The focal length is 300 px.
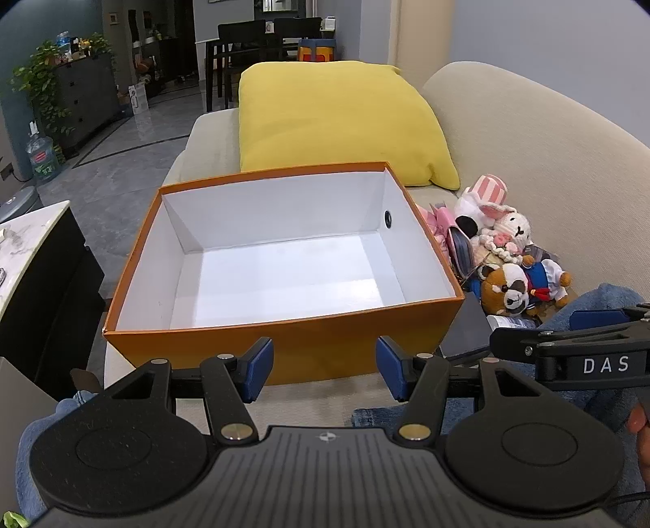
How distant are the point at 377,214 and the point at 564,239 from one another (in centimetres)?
30.5

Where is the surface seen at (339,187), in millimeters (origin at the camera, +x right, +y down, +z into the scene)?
(14, -108, 375)

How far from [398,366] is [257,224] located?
32.5cm

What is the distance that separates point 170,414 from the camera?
0.061 metres

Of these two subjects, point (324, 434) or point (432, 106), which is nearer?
point (324, 434)

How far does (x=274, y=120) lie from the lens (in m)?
0.495

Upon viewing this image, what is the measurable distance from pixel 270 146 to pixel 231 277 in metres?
0.259

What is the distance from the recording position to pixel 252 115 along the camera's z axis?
50.1 centimetres

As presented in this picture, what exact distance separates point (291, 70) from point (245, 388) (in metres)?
0.645

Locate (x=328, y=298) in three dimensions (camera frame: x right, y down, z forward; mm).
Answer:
(1, 31, 347)

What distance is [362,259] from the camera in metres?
0.389

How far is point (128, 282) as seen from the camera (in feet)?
0.791

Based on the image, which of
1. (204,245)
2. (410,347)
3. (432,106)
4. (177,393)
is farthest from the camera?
(432,106)

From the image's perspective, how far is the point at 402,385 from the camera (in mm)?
96

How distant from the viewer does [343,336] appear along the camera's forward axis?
0.232 m

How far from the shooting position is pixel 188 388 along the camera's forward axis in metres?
0.084

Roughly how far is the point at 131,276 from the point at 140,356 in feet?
0.264

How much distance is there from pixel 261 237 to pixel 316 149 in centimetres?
19.8

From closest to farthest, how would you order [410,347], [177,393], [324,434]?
[324,434]
[177,393]
[410,347]

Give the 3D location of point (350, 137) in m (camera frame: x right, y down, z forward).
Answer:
(0.040, -0.238, 0.495)

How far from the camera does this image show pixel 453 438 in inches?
2.17

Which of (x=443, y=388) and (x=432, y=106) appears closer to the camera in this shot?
(x=443, y=388)

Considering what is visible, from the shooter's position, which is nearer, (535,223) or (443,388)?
(443,388)
